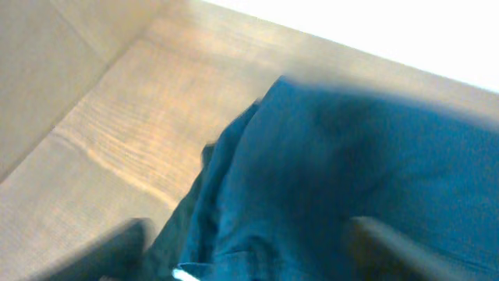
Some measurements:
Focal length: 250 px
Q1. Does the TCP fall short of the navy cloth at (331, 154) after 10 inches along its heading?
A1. No.

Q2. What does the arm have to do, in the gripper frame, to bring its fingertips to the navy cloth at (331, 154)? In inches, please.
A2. 3.0 inches right / 1.7 inches down / 5.4 inches forward.

